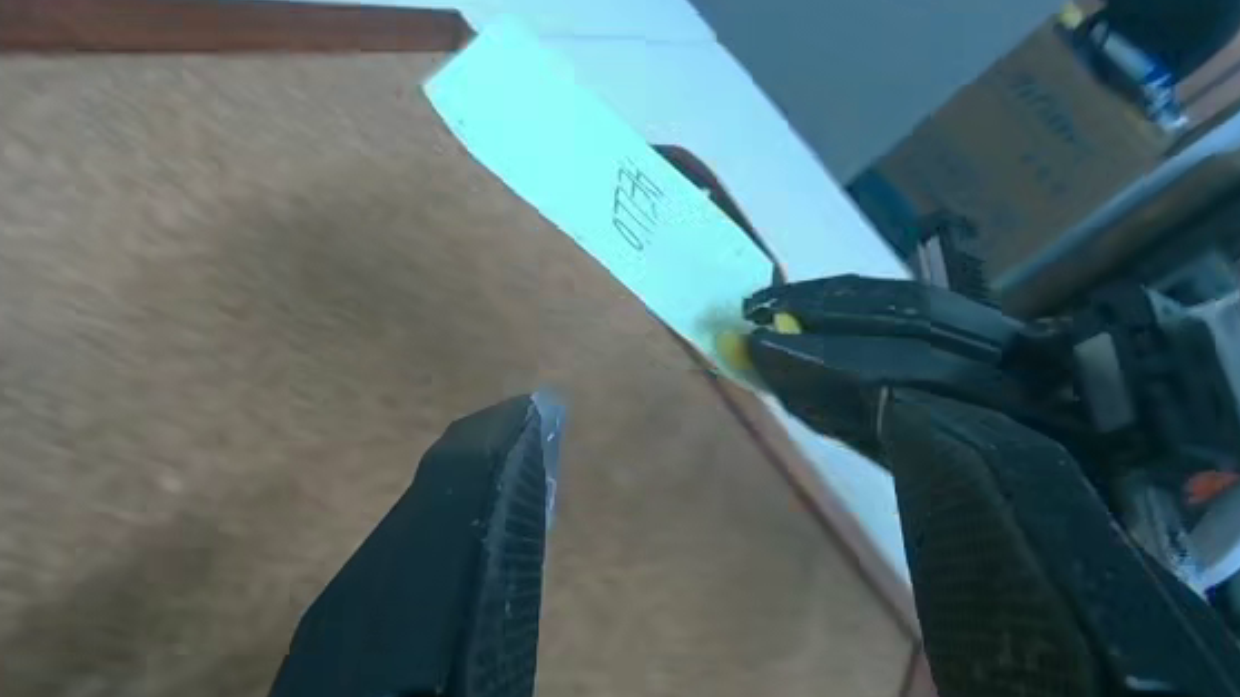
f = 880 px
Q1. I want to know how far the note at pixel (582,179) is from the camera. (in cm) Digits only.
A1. 16.3

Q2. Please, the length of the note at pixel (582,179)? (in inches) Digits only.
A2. 2.7

